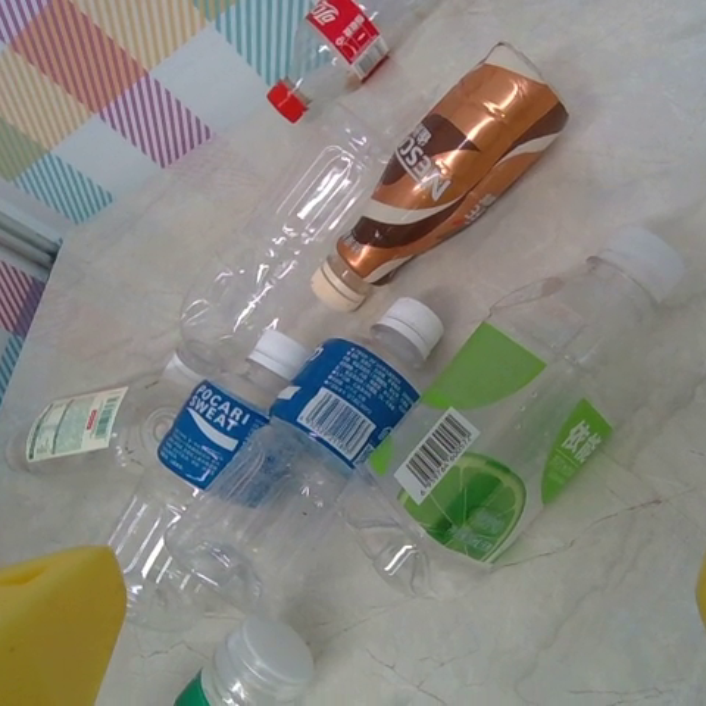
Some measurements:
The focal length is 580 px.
Would a gripper nudging the green-labelled bottle at (502, 450) straight to the image's vertical midline push it left or right?
left
Would you agree or disagree that, from the camera's view, the red-capped bottle at (324, 53) is not on the gripper's right?
agree
Suppose the green-labelled bottle at (502, 450) is centered in the frame; which way should the camera turn to center the green-capped bottle at (252, 671) instead, left or right?
left
Rejecting the object shown lower in the frame, which of the green-labelled bottle at (502, 450) or the red-capped bottle at (324, 53) would be chosen?
the red-capped bottle
Which fits the blank to make this false, closer to or farther from: 'the red-capped bottle at (324, 53) is ___ the camera than the brown-labelled bottle at (443, 184)'?
closer to
After mirroring the image left-to-right, would the green-capped bottle at (252, 671) sit to the left or right of the brown-labelled bottle at (443, 184)?
right
